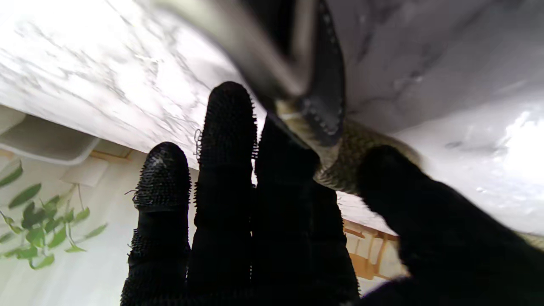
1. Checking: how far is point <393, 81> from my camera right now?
3.0 inches
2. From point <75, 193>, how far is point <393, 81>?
21.9 inches
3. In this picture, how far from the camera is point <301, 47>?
2.4 inches
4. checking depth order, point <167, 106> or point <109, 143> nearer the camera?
Point <167, 106>
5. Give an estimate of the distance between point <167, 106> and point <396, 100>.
5.5 inches
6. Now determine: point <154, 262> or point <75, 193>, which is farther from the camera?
Point <75, 193>
